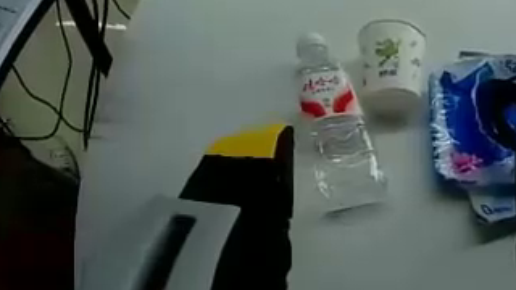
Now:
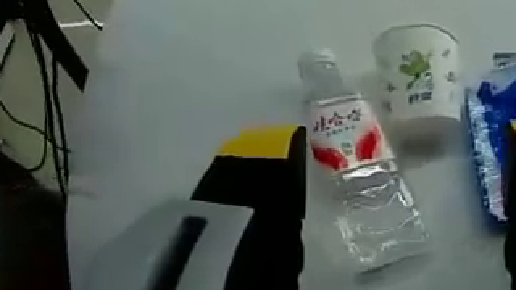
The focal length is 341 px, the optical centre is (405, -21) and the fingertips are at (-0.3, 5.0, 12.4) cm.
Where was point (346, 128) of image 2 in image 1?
[327, 88]
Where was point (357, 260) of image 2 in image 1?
[326, 199]
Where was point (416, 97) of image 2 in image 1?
[385, 73]
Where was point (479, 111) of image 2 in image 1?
[441, 96]
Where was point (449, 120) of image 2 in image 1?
[410, 93]
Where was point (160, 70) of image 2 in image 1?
[179, 50]
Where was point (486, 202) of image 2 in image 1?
[437, 164]
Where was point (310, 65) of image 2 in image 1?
[306, 47]
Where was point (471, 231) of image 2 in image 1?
[424, 187]
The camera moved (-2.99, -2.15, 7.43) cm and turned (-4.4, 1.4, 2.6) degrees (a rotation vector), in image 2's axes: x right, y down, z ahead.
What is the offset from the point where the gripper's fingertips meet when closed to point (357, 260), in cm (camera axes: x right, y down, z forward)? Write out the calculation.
Same point in image 1: (326, 199)
Lens distortion: too large to triangulate
Depth ≈ 16.8 cm
Right of the camera ≈ -3.2 cm
Down from the camera ≈ 18.8 cm
Offset = (right, down, depth) − fingertips = (-3.2, 18.8, 16.8) − (-0.3, 5.0, 12.4) = (-2.9, 13.8, 4.4) cm
If I closed now, would that point be between the fingertips? no
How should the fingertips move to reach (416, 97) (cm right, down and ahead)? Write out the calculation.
Same point in image 1: (385, 73)
Lens distortion: small
Corrected for the turn = (385, 73) rotated by (4.4, -1.4, -2.6) degrees = (381, 46)
Parallax in y = 46 − 97 = -51 px
Pixels from centre = 46 − (-21) = 67 px
Depth = (focal length × move down − pixels from centre × move ahead) ÷ parallax = (341 × (-2.15) − 67 × 7.43) ÷ (-51) = (-733.15 − 497.81) ÷ (-51) = -1230.96 ÷ (-51) = 24.1 cm
Right of the camera ≈ 0.9 cm
Down from the camera ≈ 8.7 cm
Offset = (right, down, depth) − fingertips = (0.9, 8.7, 24.1) − (-0.3, 5.0, 12.4) = (1.2, 3.7, 11.7) cm
If I closed now, would that point be between the fingertips? no
